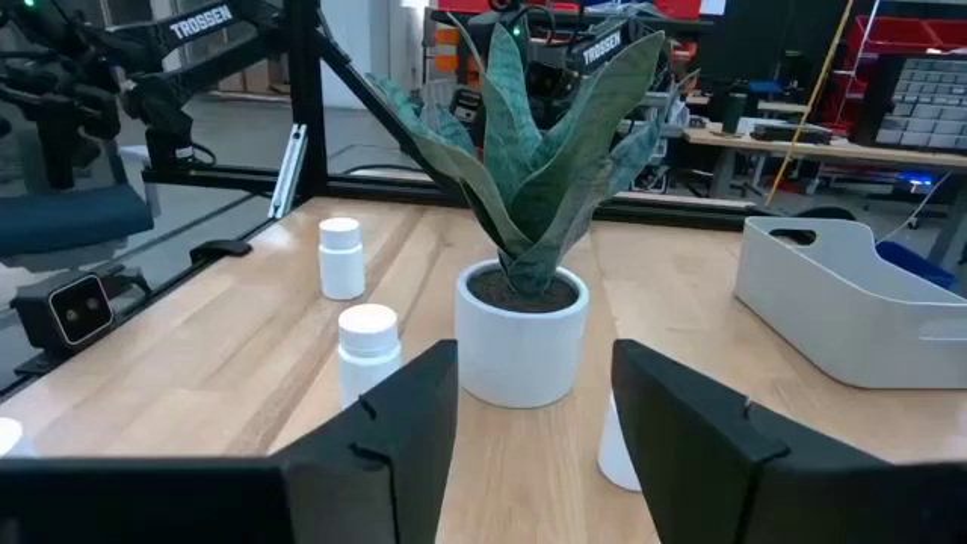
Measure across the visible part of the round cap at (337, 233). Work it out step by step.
True size ≈ 3.5 cm
Edge pixels: (320, 235), (359, 231)
Apparent size = √((359 - 320)² + (235 - 231)²) = 39 px
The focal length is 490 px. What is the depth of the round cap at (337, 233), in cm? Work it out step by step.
Depth = focal length × true size / apparent size = 490 × 3.5 / 39 = 44.0 cm
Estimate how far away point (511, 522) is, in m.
0.259
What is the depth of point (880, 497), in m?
0.041
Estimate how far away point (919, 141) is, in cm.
211.7
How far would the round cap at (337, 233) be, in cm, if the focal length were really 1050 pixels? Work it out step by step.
Depth = focal length × true size / apparent size = 1050 × 3.5 / 39 = 94.2 cm
